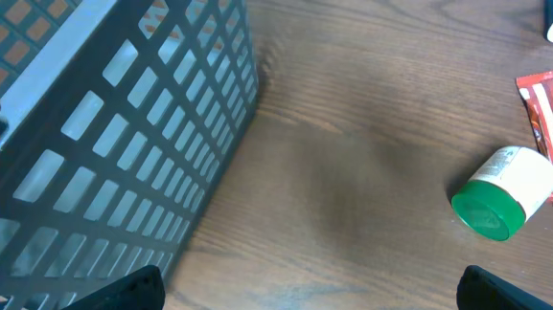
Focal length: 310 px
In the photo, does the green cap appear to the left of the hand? No
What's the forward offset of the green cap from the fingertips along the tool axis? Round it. 19 cm
